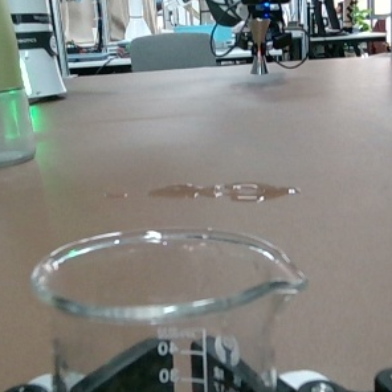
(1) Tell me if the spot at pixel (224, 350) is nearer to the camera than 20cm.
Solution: yep
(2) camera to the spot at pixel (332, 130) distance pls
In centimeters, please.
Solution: approximately 64.0cm
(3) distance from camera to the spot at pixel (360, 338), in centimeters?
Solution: approximately 23.4cm
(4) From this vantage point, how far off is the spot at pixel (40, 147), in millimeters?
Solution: approximately 679mm
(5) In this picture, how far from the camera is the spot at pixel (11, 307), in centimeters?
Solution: approximately 28.9cm
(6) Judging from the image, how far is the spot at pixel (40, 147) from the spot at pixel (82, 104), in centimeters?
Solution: approximately 40.3cm
